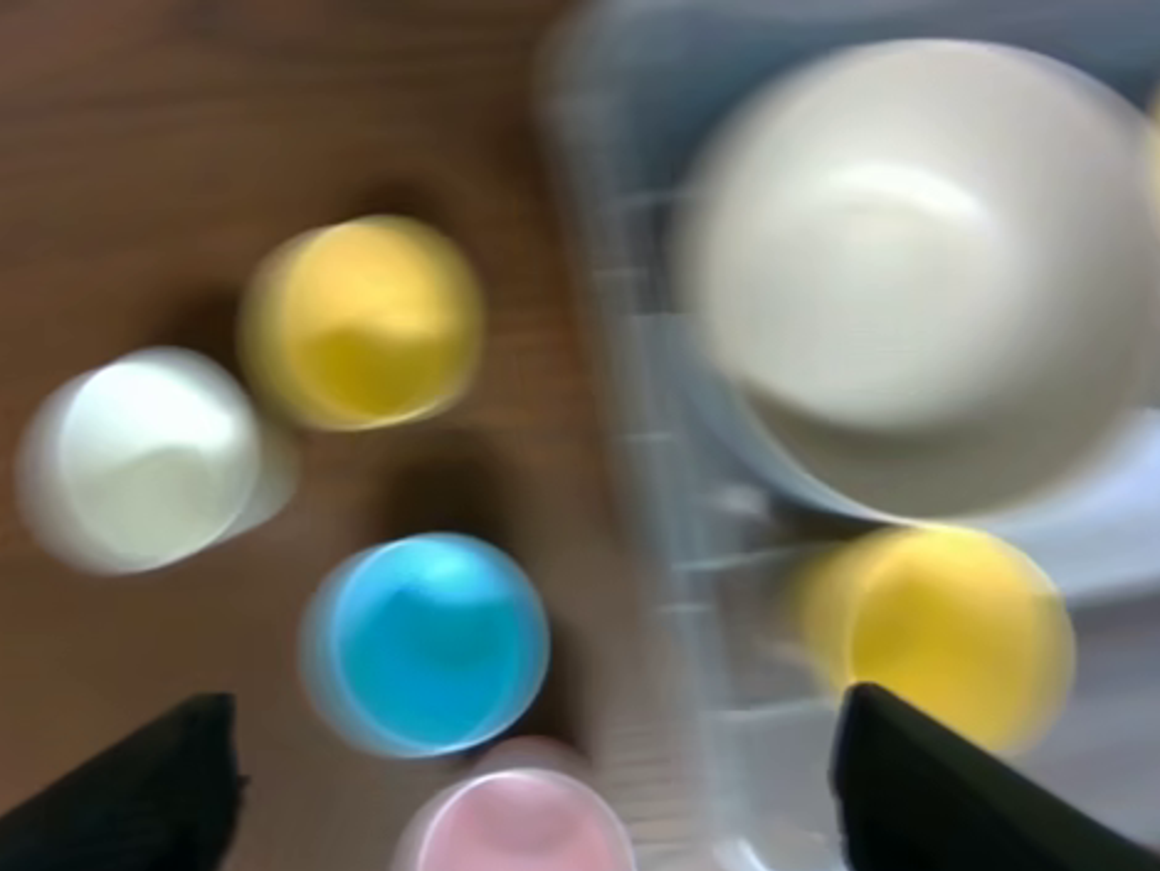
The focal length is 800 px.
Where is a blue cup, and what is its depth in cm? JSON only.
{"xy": [423, 637], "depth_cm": 34.6}
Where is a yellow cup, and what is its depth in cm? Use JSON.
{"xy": [361, 299], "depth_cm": 33.6}
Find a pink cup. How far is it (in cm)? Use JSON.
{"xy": [517, 830], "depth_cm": 29.8}
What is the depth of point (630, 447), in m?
0.37
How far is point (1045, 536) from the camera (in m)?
0.35
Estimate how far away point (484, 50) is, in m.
0.39
